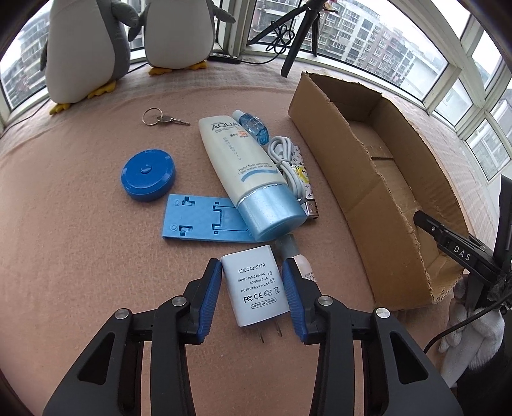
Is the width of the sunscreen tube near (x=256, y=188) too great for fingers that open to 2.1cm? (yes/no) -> Yes.
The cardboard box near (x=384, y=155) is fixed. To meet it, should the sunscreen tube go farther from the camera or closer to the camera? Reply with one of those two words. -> Farther.
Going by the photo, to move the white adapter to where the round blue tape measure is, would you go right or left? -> Left.
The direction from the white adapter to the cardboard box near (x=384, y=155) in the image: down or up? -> Up.
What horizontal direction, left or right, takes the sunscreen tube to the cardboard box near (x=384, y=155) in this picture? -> Right.
